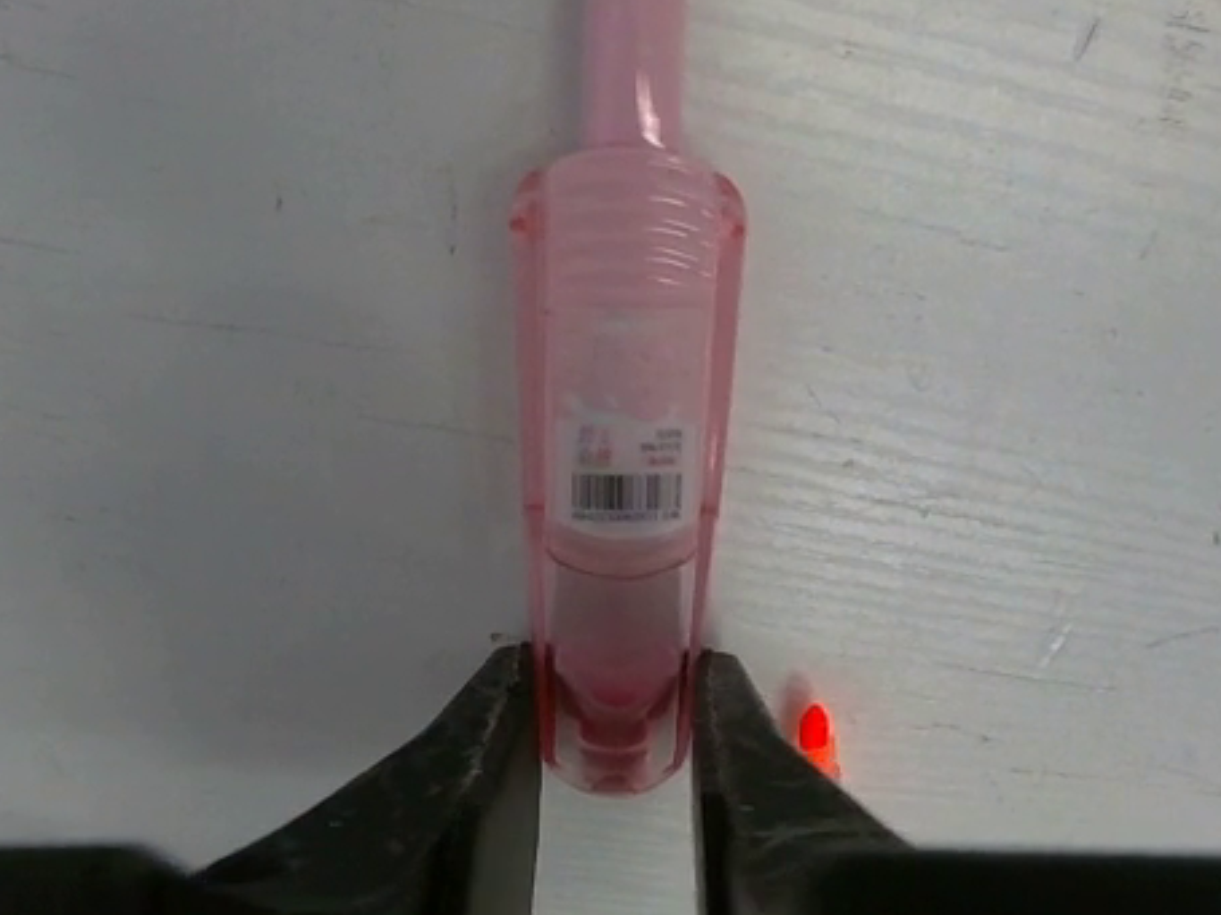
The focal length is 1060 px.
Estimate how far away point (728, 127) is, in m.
0.124
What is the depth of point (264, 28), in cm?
11.6
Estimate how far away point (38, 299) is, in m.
0.125
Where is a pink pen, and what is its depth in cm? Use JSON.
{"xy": [629, 232], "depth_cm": 11.5}
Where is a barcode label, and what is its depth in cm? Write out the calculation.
Location: (605, 500)
Endpoints: (572, 497), (682, 497)
Size in pixels = 682 - 572 = 110 px
True size ≈ 1.3 cm
Distance = focal length · true size / size in pixels = 1060 · 1.3 / 110 = 12.5 cm
